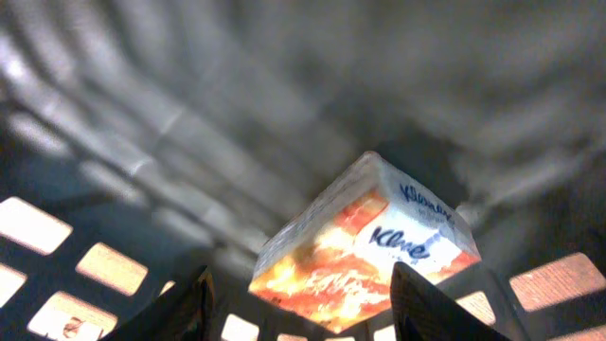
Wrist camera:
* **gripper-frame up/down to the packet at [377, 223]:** up by 1.6 centimeters
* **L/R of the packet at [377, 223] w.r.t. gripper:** right
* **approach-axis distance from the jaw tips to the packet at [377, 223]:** 0.8 centimeters
